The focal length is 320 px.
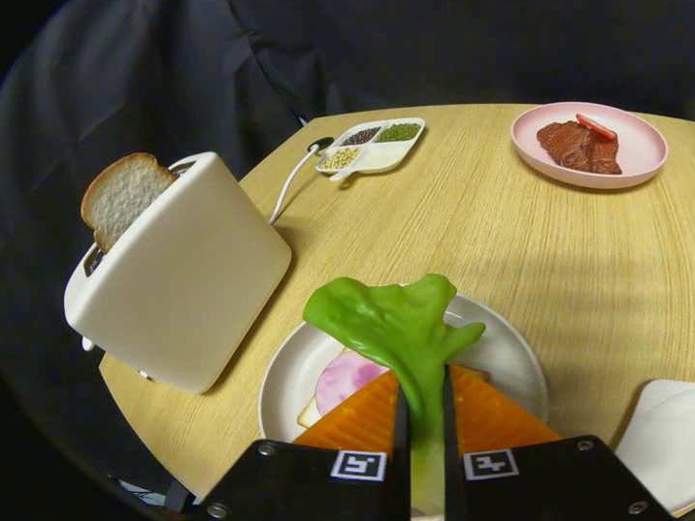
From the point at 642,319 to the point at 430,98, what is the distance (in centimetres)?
70.2

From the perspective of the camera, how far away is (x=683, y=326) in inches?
5.18

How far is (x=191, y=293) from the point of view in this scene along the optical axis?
25.2 cm

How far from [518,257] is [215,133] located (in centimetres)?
95.7

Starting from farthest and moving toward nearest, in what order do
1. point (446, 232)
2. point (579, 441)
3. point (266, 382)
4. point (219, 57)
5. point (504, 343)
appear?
point (219, 57) > point (446, 232) > point (266, 382) > point (504, 343) > point (579, 441)

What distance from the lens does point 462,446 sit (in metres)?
0.078

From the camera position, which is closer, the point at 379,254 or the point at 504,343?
the point at 504,343

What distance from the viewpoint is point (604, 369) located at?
0.503 feet

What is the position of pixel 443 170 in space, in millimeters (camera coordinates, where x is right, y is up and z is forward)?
(119, 133, 380)

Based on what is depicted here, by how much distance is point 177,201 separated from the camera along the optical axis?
22.9 cm

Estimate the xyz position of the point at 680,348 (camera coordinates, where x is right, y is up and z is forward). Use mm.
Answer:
(229, -84, 124)

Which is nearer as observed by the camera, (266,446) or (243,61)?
(266,446)

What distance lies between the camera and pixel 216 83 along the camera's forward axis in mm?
779

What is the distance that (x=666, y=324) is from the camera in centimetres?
14.3

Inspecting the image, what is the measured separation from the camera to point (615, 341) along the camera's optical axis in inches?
6.34

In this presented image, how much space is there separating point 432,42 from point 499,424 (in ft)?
2.416

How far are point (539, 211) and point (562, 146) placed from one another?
0.106m

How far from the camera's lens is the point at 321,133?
639 mm

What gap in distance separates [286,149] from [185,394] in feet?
1.840

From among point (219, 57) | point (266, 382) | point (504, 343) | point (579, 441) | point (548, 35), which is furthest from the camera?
point (219, 57)

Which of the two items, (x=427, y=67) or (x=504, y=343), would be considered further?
(x=427, y=67)

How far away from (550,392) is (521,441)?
0.415ft

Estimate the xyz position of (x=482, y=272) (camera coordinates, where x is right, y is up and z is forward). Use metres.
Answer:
(0.115, -0.013, 0.256)
